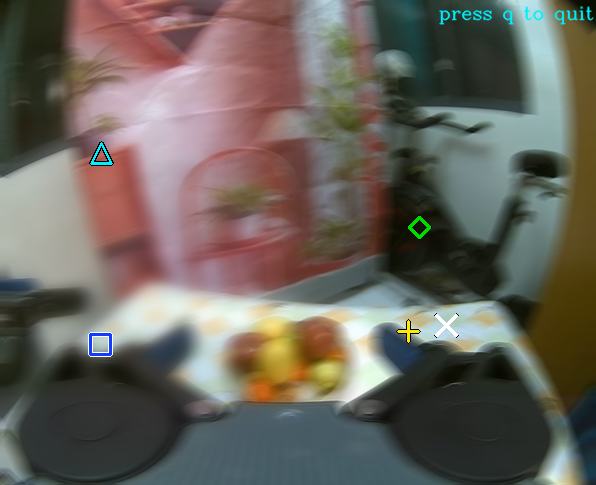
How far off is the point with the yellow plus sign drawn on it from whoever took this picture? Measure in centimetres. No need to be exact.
Approx. 46 cm.
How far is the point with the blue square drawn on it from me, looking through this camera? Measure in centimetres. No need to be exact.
Approx. 49 cm.
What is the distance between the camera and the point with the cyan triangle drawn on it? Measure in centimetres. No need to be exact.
Approx. 68 cm.
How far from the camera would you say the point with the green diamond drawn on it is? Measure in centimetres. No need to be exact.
Approx. 121 cm.
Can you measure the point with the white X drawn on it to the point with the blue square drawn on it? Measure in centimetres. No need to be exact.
Approx. 71 cm.
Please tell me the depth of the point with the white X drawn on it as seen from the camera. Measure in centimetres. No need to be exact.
Approx. 46 cm.
